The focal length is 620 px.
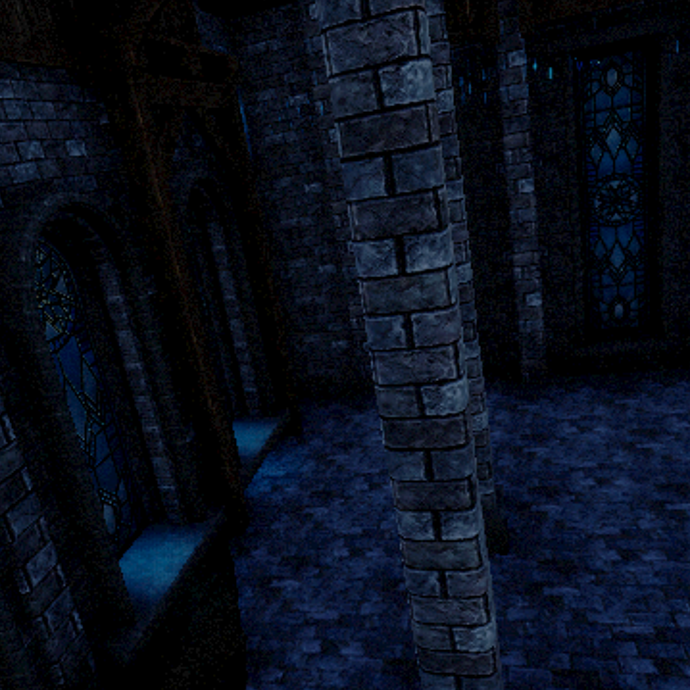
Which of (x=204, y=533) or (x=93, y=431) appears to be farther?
(x=204, y=533)

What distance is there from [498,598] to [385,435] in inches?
150

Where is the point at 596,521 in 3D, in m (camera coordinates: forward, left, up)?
(7.44, -2.93, -2.08)

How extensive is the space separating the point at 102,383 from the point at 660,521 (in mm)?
6565

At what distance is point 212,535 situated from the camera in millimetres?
7445

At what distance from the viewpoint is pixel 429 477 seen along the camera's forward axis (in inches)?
141

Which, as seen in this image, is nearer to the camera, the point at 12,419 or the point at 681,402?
the point at 12,419

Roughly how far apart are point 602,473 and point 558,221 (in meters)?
4.45

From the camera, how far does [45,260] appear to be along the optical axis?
6091 mm

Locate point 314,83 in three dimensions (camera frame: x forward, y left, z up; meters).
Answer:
(10.43, 0.56, 4.43)

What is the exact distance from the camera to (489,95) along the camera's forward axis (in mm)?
10255

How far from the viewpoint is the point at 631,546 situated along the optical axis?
695 centimetres

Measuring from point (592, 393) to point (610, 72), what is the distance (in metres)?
5.18

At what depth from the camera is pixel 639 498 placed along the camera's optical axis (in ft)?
25.5

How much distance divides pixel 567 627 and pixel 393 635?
5.46 ft

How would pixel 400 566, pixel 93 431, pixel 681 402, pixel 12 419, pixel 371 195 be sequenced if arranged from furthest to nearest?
1. pixel 681 402
2. pixel 400 566
3. pixel 93 431
4. pixel 12 419
5. pixel 371 195

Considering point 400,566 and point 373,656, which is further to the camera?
point 400,566

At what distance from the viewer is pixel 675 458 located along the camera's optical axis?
27.8ft

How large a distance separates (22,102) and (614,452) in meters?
8.36

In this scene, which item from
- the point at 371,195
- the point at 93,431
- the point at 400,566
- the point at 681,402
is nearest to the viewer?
the point at 371,195

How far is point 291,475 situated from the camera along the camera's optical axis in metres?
9.56

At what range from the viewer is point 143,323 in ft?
22.1

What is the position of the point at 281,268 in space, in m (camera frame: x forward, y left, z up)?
(11.69, 1.25, 1.47)
